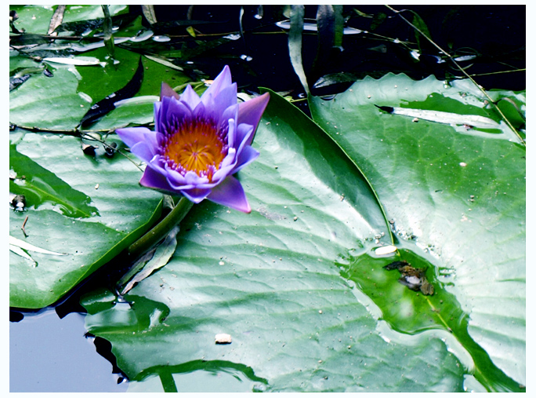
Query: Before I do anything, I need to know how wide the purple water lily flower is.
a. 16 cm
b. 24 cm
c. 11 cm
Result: c.
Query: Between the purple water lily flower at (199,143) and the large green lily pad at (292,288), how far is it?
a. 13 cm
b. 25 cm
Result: a.
